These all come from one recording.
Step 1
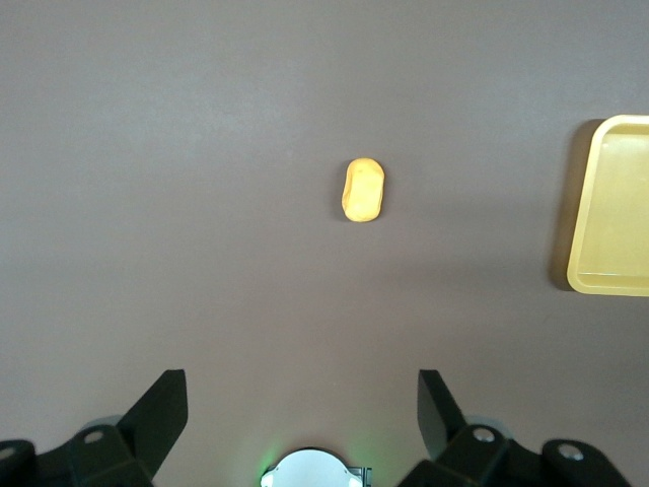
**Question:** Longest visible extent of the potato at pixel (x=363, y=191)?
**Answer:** 3.7 inches

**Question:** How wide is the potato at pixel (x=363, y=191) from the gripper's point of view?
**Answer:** 2.3 inches

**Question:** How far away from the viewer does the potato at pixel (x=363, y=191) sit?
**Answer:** 22.0 inches

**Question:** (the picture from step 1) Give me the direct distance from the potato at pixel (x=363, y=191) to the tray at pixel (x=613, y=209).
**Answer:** 15.2 inches

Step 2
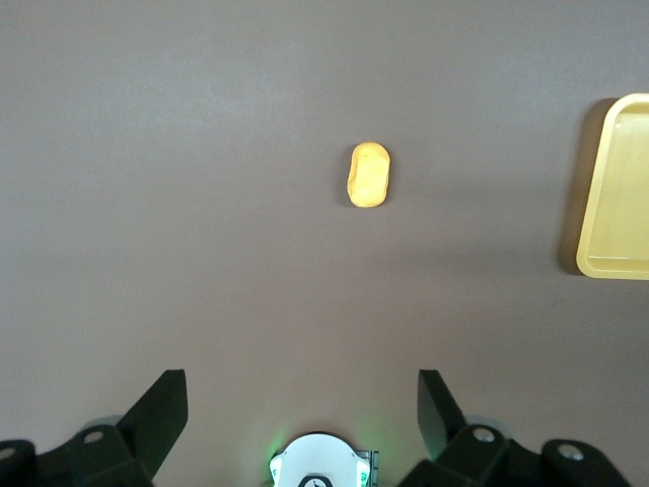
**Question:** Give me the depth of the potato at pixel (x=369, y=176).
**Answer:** 21.5 inches

